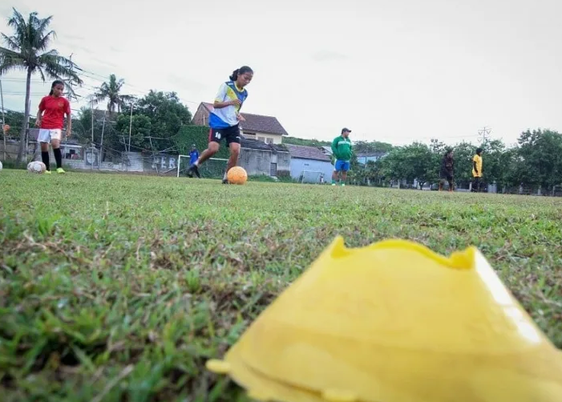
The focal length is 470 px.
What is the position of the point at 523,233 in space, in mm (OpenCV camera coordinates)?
(1701, 225, 3255)

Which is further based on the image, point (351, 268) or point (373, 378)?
point (351, 268)

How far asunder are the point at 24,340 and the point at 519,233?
3085 mm

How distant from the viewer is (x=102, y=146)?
36761mm

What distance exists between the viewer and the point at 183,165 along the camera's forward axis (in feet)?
117

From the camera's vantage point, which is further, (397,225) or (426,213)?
(426,213)

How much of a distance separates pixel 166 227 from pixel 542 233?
2603 millimetres

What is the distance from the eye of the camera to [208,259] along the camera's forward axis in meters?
2.14

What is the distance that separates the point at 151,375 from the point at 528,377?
77 centimetres

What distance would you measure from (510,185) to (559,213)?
43247 millimetres

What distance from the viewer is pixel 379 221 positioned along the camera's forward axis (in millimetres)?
3622

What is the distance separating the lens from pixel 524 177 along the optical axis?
142 ft

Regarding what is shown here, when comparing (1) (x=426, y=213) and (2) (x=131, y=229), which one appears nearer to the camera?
(2) (x=131, y=229)

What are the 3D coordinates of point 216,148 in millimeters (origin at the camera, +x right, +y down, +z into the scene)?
(-1295, -1052, 9447)

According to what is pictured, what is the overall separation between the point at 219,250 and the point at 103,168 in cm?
3586

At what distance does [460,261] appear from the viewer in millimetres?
1031

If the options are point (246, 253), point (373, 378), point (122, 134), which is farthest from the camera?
point (122, 134)

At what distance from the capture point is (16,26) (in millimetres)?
34700

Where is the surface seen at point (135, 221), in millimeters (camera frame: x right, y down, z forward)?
(-975, 134, 3126)

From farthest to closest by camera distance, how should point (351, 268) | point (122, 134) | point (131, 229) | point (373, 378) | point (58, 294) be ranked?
point (122, 134)
point (131, 229)
point (58, 294)
point (351, 268)
point (373, 378)

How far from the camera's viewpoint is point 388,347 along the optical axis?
848 millimetres

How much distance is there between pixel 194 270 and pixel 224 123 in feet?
26.0

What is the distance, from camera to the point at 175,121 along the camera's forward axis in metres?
44.2
